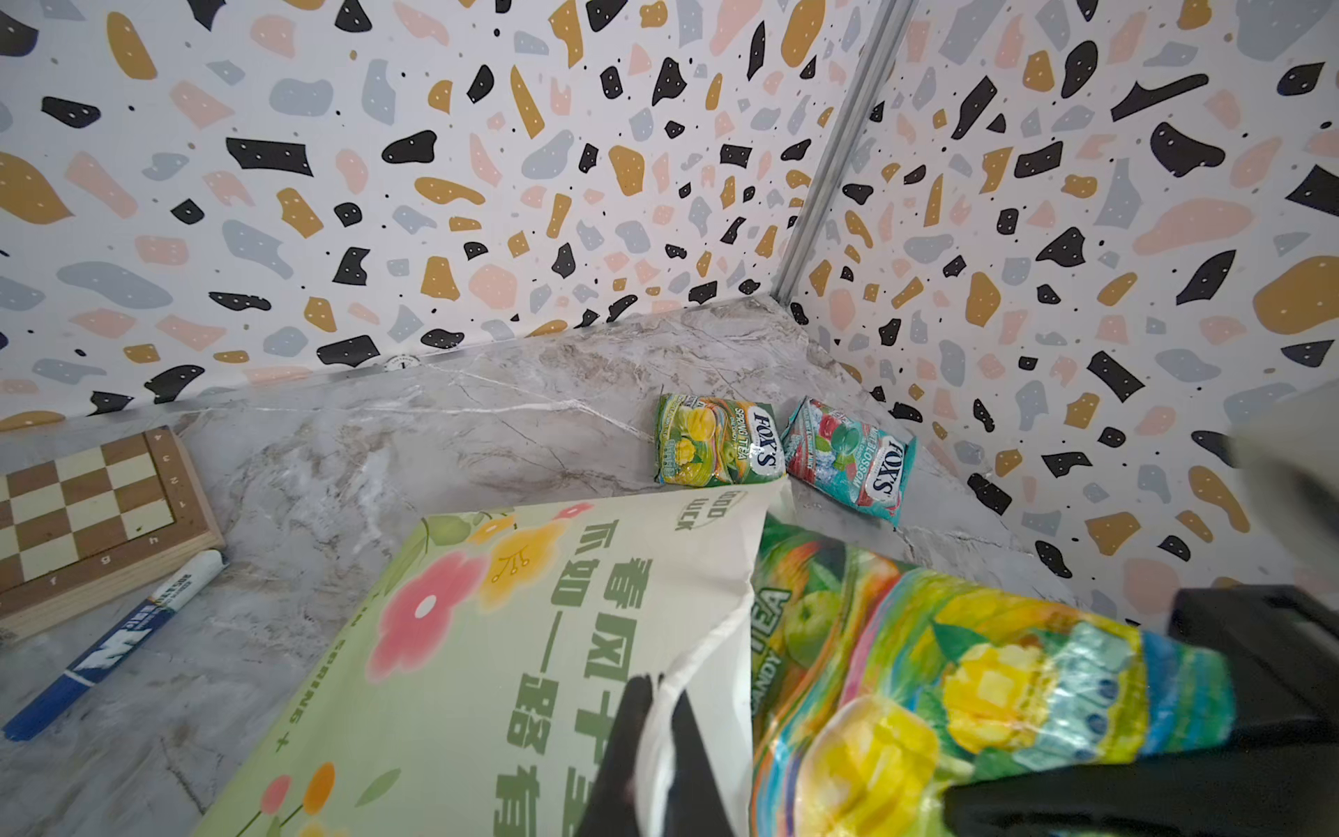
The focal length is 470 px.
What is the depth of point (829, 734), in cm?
13.6
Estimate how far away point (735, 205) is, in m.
0.68
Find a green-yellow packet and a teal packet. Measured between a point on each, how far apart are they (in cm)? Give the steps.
Green-yellow packet: pixel (718, 441), depth ≈ 51.0 cm
Teal packet: pixel (847, 460), depth ≈ 53.2 cm
Offset in the image plane ≈ 15.1 cm
Depth offset = 53.2 - 51.0 = 2.2 cm
Total distance = √(offset in the image plane² + depth offset²) = √(15.1² + 2.2²) = 15.3 cm
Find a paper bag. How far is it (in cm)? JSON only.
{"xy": [506, 616], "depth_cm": 18.9}
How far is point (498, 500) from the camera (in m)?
0.45
